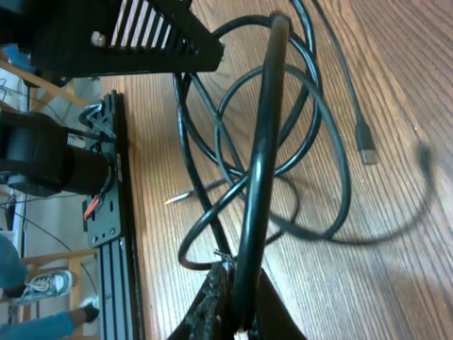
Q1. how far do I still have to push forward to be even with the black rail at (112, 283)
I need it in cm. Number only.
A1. 22.7

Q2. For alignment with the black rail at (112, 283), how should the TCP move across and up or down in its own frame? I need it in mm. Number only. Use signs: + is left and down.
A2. 177, 231

